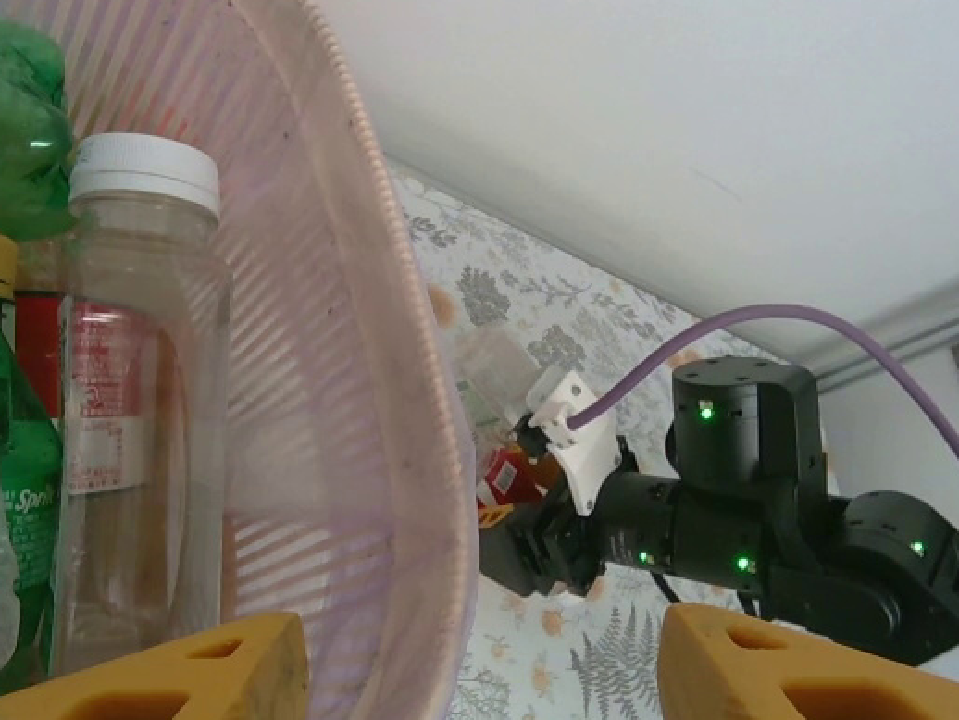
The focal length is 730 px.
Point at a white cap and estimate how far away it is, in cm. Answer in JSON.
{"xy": [136, 163], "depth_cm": 19.7}
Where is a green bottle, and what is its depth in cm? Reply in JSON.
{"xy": [24, 435], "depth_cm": 20.8}
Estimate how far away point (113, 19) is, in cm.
21.1
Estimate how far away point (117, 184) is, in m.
0.20
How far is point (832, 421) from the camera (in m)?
1.05
